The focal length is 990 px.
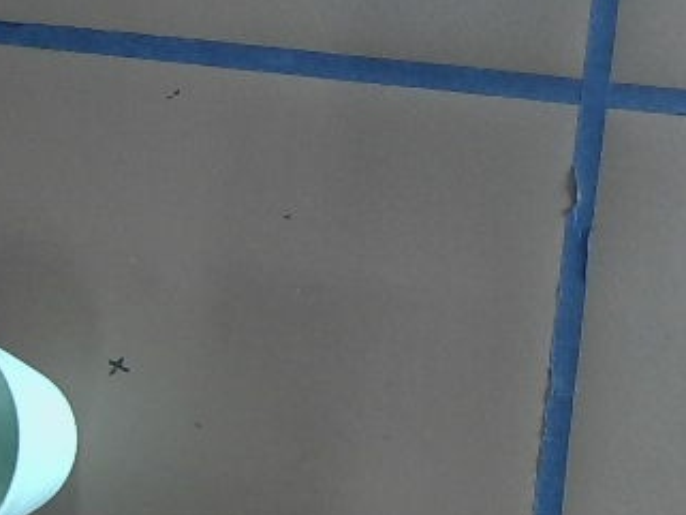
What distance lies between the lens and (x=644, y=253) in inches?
14.46

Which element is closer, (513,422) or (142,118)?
(513,422)

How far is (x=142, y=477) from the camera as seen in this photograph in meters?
0.362

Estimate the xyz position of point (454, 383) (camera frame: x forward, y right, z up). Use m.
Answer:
(0.362, 0.041, -0.047)

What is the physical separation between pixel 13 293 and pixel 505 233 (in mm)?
187

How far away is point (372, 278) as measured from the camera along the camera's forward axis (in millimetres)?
370

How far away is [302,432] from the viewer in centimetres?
36.2

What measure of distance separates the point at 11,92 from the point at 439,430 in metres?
0.208

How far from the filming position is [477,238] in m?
0.371

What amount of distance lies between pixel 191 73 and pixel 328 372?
4.96 inches

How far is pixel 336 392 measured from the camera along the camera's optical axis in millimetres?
364

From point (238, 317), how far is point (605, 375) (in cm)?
13.8

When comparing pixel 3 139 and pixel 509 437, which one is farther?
pixel 3 139

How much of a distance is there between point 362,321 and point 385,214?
4.1 centimetres

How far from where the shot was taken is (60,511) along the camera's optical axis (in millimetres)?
361

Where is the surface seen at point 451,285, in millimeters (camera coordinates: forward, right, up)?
(369, 41, -10)

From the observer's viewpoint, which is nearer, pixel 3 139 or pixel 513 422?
pixel 513 422

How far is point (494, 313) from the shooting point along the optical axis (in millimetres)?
366

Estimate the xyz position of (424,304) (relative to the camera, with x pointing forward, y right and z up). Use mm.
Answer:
(368, 30, -18)

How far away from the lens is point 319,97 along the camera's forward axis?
38.3 cm

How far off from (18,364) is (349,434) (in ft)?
0.392
